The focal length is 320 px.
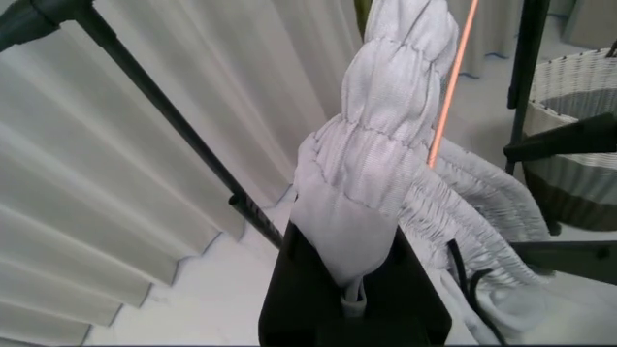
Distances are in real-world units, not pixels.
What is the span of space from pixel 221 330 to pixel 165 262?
44.0 centimetres

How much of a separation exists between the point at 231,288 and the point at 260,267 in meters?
0.155

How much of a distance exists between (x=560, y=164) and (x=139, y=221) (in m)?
1.466

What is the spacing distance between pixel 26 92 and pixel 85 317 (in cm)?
103.7

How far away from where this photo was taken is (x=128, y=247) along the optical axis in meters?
1.303

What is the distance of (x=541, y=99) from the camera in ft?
3.310

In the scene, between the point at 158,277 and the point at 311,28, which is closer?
the point at 311,28

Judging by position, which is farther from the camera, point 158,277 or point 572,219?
point 158,277

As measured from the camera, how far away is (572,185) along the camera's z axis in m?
0.903

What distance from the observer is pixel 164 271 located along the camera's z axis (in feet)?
4.777

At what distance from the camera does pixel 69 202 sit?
1092 millimetres

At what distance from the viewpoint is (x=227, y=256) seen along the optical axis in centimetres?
147.6

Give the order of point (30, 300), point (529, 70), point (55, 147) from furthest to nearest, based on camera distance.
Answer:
point (30, 300) > point (55, 147) > point (529, 70)

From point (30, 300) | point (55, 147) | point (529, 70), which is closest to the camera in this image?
point (529, 70)

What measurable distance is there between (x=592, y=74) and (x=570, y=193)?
1.173 ft

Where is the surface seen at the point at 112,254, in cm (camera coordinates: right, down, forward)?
(-79.2, 32.7, 124.5)

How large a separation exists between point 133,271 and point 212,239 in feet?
1.203

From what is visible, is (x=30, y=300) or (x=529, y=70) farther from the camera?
(x=30, y=300)

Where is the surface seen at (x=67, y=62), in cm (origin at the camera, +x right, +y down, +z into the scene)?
(-66.6, -30.7, 85.1)

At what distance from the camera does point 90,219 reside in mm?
1165

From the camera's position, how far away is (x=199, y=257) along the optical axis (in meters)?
1.528

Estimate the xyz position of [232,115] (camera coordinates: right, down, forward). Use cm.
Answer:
(-28.4, -21.4, 116.3)

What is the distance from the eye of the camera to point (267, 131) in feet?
4.002
